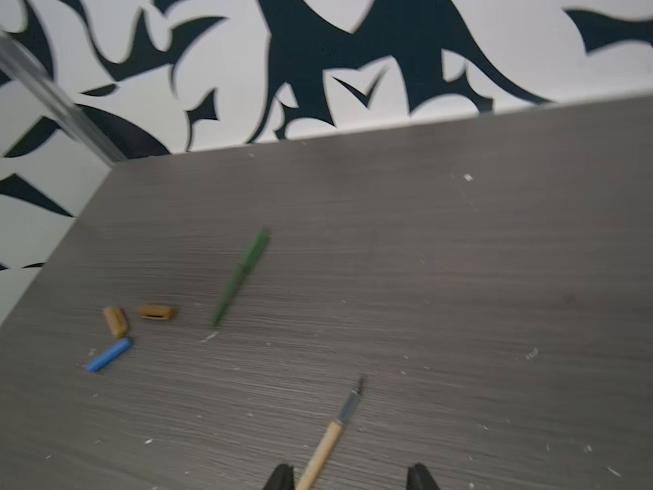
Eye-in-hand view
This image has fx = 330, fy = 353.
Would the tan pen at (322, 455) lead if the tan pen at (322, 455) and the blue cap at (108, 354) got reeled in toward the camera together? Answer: yes
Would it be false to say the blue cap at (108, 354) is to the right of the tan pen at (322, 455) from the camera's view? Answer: yes
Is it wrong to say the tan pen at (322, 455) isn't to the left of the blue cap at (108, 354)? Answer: no
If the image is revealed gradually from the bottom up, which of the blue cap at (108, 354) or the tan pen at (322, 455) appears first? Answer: the tan pen
